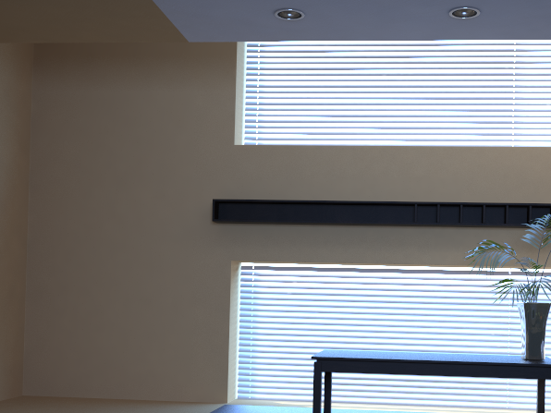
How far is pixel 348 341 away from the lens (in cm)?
814

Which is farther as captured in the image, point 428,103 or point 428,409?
point 428,103

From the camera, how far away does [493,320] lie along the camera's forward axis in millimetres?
7933

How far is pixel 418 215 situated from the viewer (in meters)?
7.79

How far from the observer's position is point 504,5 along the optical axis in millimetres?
5499

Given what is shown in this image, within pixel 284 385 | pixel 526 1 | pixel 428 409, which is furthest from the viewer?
pixel 284 385

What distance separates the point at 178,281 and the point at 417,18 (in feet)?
12.0

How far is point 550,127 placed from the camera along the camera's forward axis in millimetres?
8055

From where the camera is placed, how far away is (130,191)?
27.3 ft

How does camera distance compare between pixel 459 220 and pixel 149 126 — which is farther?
pixel 149 126

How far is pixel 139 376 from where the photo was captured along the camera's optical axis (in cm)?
810

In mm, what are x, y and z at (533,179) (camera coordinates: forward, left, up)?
(7670, -2446, 258)

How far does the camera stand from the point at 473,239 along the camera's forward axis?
25.3 feet

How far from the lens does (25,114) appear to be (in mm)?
8476

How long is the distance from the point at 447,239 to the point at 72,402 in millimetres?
3897

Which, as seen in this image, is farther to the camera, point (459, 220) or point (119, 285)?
point (119, 285)

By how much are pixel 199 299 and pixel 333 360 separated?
2274mm

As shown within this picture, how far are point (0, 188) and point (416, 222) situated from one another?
391 cm

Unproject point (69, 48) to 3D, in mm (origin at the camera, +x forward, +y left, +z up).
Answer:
(8604, 2053, 1570)

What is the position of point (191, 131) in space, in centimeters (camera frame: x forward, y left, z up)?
(829, 82, 73)

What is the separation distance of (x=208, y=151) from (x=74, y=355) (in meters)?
2.43

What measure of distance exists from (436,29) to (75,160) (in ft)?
13.4

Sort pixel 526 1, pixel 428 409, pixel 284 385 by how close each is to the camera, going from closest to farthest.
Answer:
pixel 526 1 < pixel 428 409 < pixel 284 385
